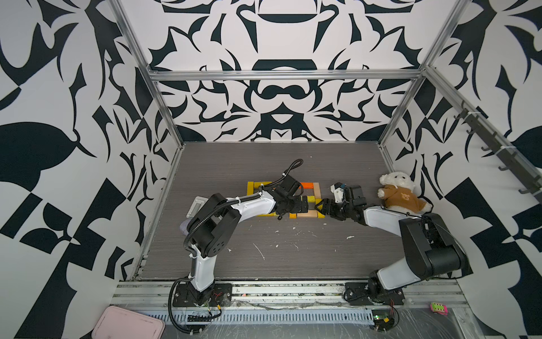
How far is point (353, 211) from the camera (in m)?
0.71
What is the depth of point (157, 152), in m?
1.06
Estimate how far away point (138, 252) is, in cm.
90.1
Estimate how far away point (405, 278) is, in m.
0.55
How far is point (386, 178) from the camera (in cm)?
103.1
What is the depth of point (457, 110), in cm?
75.0
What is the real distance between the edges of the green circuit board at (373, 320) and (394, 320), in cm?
6.6
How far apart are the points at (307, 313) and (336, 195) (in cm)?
43.7
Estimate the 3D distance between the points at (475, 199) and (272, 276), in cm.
73.3
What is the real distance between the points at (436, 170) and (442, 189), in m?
0.08
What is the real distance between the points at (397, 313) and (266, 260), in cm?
47.3
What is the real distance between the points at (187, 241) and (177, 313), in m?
0.45
